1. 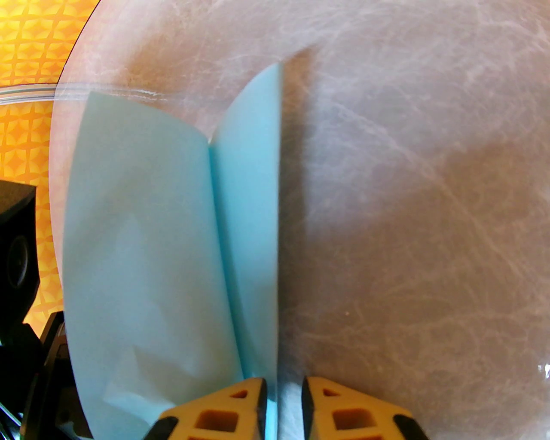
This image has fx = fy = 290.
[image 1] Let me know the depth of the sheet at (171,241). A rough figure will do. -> 3 inches
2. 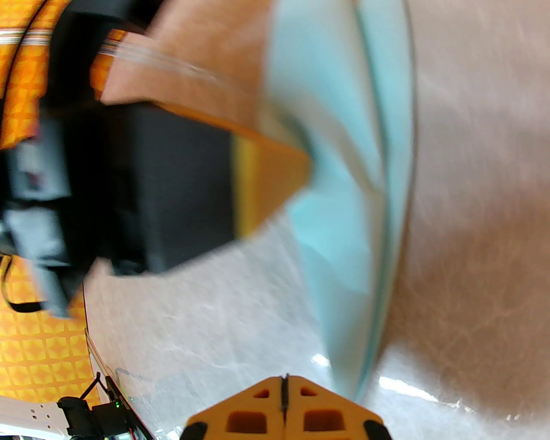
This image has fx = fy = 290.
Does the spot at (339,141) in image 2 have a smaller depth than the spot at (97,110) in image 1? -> No
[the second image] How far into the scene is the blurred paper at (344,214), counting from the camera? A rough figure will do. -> 5 inches
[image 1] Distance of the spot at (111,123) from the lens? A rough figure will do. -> 3 inches
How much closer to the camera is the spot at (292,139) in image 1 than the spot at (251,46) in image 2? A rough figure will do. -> 3 inches
